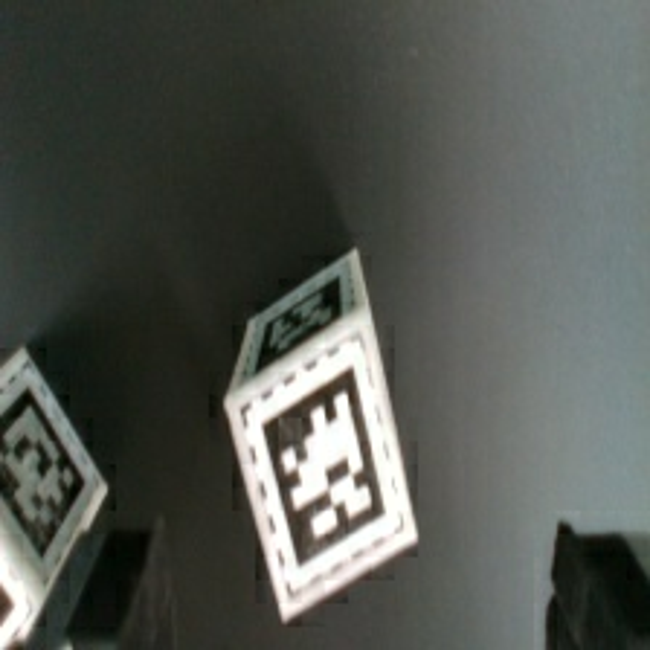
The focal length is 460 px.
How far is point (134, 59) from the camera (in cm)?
11.0
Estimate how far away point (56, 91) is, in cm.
11.1
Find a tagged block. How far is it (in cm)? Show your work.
Location: (309, 401)
Opposite edges: (239, 453), (392, 420)
Apparent size = √((392 - 239)² + (453 - 420)²) = 157 px
True size ≈ 3.1 cm
Depth = focal length × true size / apparent size = 460 × 3.1 / 157 = 9.1 cm
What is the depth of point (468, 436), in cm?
12.6
